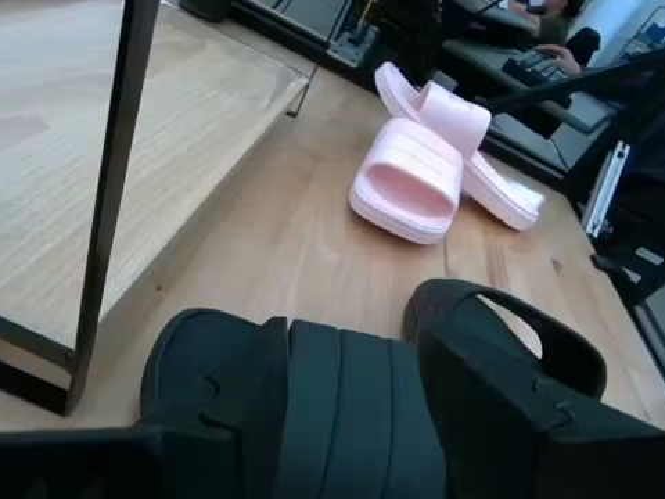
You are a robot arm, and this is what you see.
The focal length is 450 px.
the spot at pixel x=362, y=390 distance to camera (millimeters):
182
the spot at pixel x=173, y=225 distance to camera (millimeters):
233
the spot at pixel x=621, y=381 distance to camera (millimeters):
388
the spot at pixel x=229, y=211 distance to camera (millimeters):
321
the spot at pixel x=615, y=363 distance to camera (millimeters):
408
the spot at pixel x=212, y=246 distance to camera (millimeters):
289
